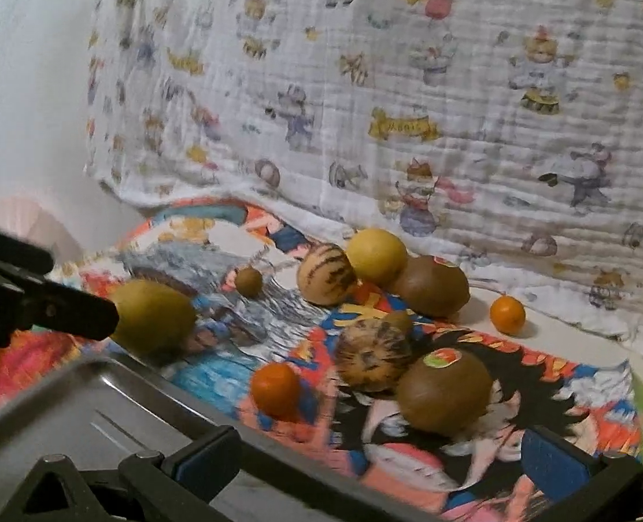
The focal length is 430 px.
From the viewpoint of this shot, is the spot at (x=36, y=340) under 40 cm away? Yes
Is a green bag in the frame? No
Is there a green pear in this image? Yes
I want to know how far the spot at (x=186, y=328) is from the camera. It's 30.8 cm away.
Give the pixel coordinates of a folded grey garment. No folded grey garment in view, so I can't say.
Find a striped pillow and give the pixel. The camera can't see the striped pillow from here.
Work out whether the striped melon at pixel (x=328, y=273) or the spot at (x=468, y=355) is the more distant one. It would be the striped melon at pixel (x=328, y=273).
